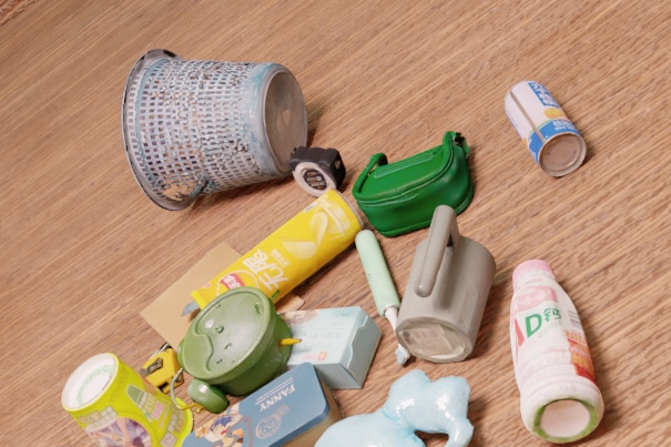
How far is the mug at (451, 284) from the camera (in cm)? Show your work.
Endpoints: (452, 208), (411, 355)
Actual size ~ 14.9 cm
Size in pixels = sqrt((452 - 411)**2 + (355 - 208)**2) = 153 px
Focal length ~ 1020 px
Distance = focal length * actual size / size in pixels = 1020 * 14.9 / 153 = 99.3 cm
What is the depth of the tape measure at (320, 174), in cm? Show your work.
Endpoints: (290, 171), (346, 171)
Actual size ~ 7.2 cm
Size in pixels = 346 - 290 = 56 px
Distance = focal length * actual size / size in pixels = 1020 * 7.2 / 56 = 131.1 cm
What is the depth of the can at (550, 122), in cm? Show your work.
Endpoints: (512, 85), (575, 170)
Actual size ~ 11.7 cm
Size in pixels = sqrt((575 - 512)**2 + (170 - 85)**2) = 106 px
Distance = focal length * actual size / size in pixels = 1020 * 11.7 / 106 = 112.6 cm
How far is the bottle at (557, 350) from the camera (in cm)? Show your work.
Endpoints: (525, 261), (570, 442)
Actual size ~ 16.8 cm
Size in pixels = sqrt((570 - 525)**2 + (442 - 261)**2) = 187 px
Distance = focal length * actual size / size in pixels = 1020 * 16.8 / 187 = 91.6 cm
